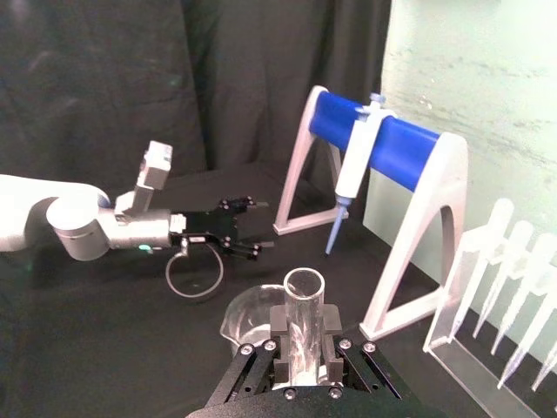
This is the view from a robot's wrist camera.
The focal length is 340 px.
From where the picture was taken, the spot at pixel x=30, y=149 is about 73.7 cm away.
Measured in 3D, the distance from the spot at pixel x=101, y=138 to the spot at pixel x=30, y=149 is 14.4 cm.
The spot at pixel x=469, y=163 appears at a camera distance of 76.8 cm.
